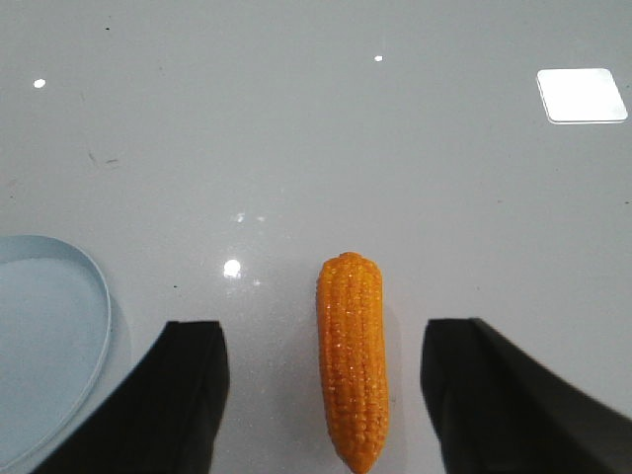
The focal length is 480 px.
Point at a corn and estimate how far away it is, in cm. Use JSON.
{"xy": [353, 357], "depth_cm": 29.8}
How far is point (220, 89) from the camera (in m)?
0.52
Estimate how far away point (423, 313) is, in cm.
35.6
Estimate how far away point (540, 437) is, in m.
0.07
